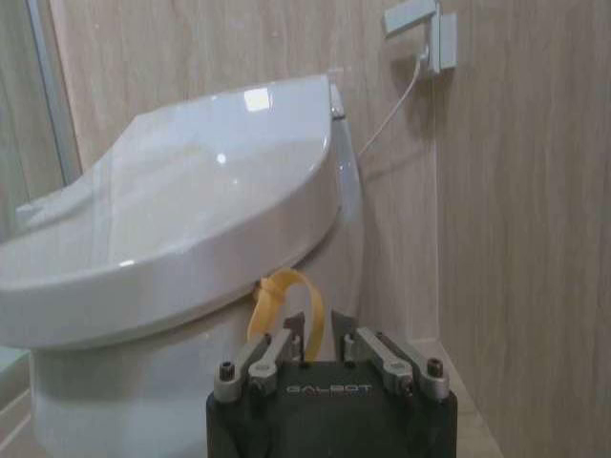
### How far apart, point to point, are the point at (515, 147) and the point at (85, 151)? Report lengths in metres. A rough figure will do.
Roughly 1.08 m

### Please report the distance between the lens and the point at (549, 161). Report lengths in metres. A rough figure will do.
Roughly 0.40 m

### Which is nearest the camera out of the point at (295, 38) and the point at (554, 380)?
The point at (554, 380)

